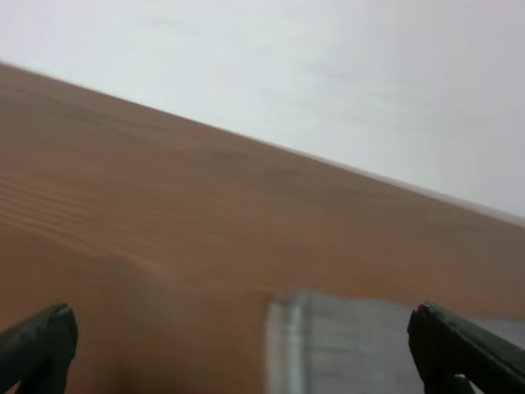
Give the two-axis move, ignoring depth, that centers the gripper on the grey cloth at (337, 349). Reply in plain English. To center the grey cloth on the tool axis, the gripper moves 8.1 centimeters to the right and 18.0 centimeters down.
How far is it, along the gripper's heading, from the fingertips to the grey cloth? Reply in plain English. To be level with the grey cloth, the gripper must still advance 14.7 centimeters.
